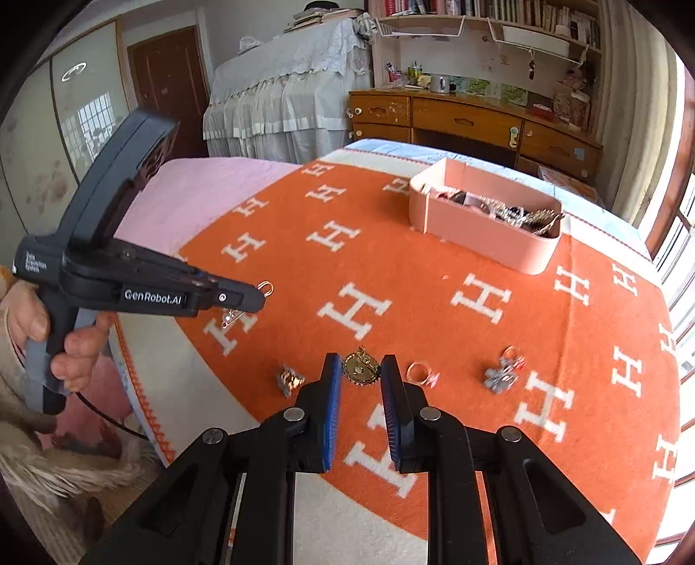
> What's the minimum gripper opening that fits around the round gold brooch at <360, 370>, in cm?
1.7
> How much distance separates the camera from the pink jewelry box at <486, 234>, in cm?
23.4
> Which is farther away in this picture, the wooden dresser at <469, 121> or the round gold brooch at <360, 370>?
wooden dresser
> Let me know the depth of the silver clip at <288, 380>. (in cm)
17.6
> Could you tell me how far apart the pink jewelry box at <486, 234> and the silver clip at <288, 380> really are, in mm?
218
